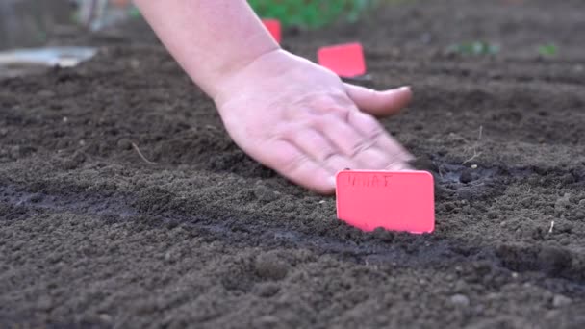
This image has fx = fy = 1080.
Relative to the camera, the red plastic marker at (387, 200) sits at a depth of 82 centimetres.
